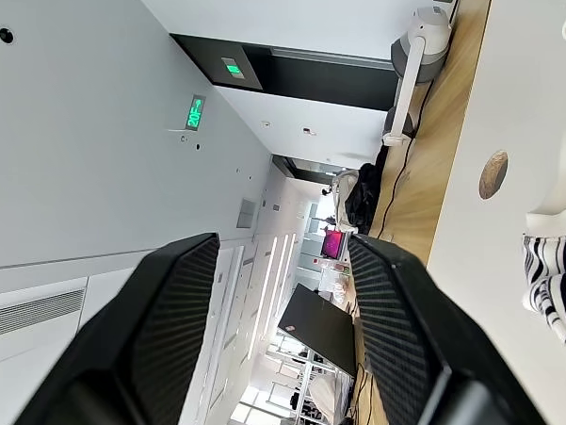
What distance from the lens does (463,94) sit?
0.43 m

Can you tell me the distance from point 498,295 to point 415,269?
218mm

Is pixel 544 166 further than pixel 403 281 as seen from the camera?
Yes

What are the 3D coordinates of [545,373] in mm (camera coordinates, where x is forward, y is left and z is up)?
(161, -158, -97)

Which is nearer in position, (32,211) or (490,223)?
(490,223)

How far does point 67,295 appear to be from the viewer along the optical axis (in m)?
1.83

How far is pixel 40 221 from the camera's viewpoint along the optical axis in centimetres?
155.4

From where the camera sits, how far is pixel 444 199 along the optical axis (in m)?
0.39

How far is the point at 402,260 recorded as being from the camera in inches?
2.86

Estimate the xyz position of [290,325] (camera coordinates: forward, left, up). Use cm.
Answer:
(74.9, -2.0, -30.4)

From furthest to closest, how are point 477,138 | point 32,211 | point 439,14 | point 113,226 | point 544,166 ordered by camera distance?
point 113,226, point 32,211, point 439,14, point 477,138, point 544,166

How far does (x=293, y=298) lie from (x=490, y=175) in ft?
2.29

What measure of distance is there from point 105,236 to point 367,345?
2234 millimetres

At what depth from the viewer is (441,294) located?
64 millimetres

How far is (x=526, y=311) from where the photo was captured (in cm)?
19.1

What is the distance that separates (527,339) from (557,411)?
0.05m

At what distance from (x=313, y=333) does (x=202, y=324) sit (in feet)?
2.51

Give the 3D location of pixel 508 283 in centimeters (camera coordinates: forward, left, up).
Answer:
(21.9, -17.8, -5.6)

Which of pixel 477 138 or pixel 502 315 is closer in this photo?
pixel 502 315

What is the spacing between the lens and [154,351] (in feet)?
0.20

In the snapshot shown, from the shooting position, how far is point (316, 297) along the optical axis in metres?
0.99

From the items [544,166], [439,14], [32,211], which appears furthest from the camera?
[32,211]

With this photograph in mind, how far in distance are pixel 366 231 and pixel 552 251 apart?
1050 mm
